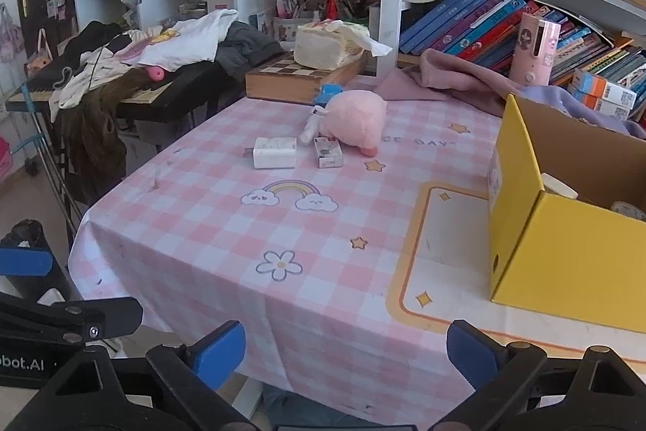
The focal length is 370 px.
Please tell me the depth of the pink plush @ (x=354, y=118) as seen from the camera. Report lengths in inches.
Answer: roughly 17.0 inches
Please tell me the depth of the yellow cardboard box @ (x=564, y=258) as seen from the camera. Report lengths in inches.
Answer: roughly 9.6 inches
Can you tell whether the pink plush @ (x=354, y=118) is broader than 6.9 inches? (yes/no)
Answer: no
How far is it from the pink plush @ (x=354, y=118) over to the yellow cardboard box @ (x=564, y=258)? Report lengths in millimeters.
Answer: roughly 293 millimeters
